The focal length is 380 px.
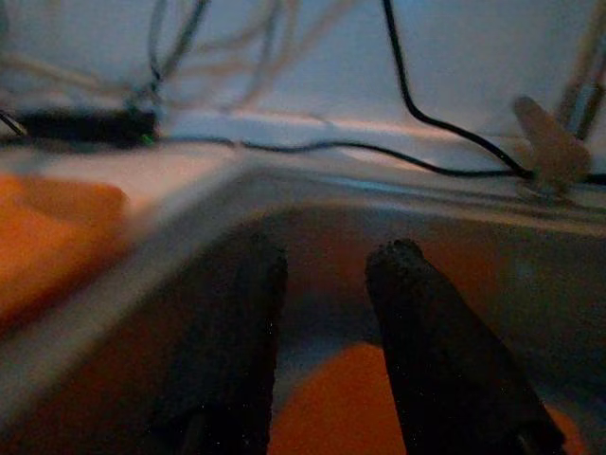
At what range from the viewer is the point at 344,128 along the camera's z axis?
37.6 centimetres

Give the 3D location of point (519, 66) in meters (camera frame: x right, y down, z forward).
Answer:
(0.184, -0.132, 0.316)

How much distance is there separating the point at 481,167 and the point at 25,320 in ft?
1.128

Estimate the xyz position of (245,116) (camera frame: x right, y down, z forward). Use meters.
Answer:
(-0.059, -0.113, 0.399)

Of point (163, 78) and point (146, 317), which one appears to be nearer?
point (146, 317)

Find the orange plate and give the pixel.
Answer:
(351, 407)

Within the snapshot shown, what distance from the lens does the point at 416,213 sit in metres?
0.289

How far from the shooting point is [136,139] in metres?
0.398

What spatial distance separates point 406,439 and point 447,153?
0.315 m

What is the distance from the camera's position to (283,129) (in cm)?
38.9

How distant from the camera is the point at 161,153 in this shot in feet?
1.249

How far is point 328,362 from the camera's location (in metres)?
0.292

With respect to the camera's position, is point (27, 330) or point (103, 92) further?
point (103, 92)

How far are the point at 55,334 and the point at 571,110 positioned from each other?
35.2 cm

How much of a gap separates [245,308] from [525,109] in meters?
0.270

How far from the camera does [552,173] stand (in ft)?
0.887

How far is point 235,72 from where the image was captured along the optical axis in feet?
1.268

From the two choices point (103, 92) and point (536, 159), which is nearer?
point (536, 159)
